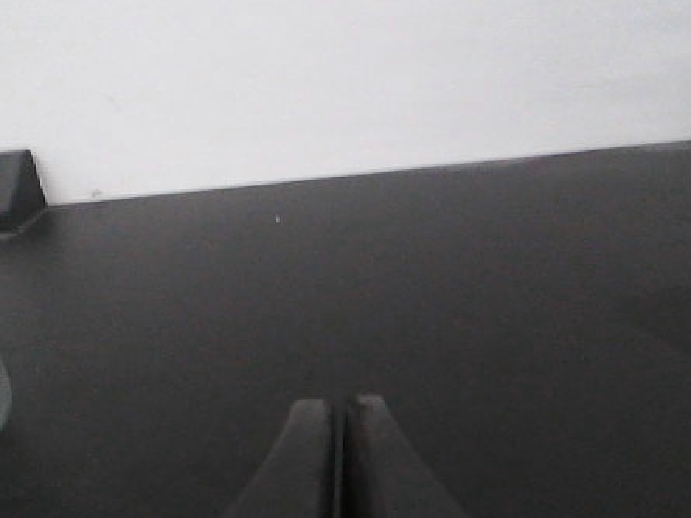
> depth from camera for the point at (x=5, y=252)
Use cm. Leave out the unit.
75.1
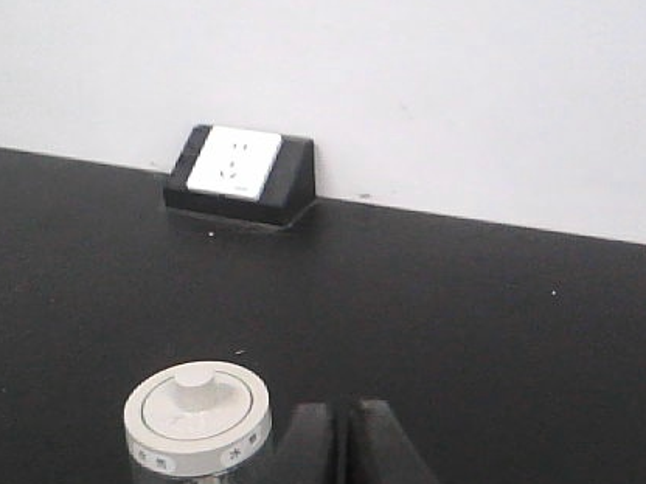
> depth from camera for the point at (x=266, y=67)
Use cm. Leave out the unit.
83.5
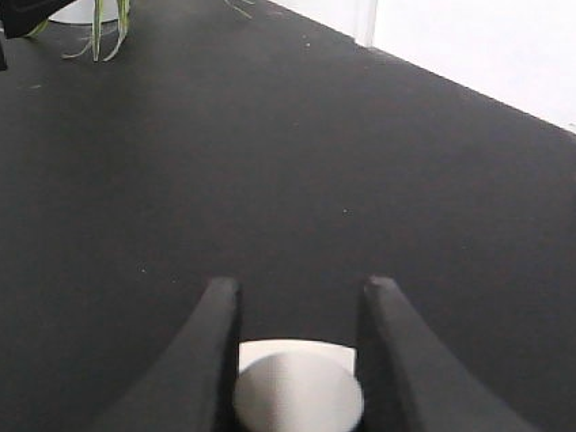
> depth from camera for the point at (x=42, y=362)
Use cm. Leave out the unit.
46.5
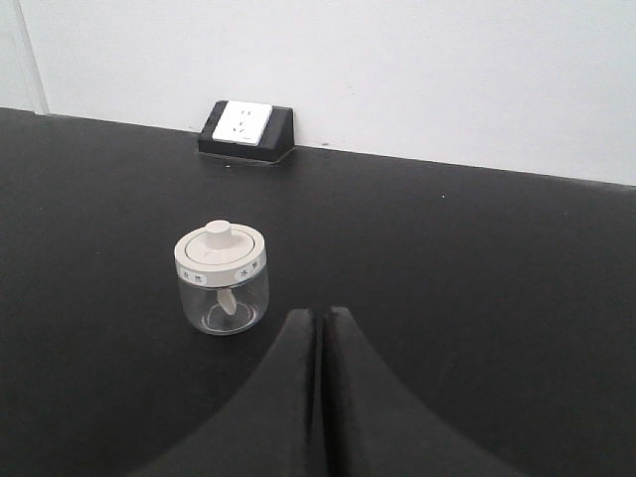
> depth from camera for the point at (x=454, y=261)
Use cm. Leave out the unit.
55.5
